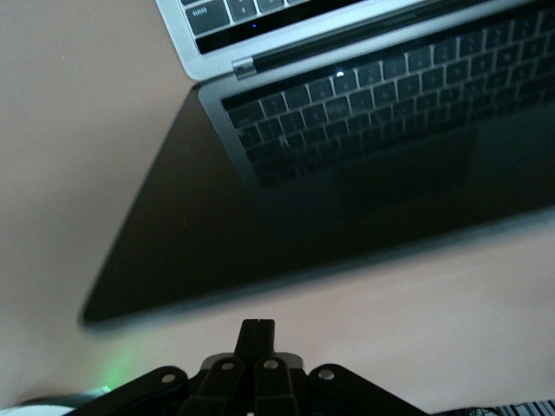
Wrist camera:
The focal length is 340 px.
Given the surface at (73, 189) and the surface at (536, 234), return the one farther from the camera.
the surface at (536, 234)
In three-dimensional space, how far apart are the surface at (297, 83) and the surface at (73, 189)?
216 millimeters
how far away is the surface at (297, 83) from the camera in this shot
213 millimeters
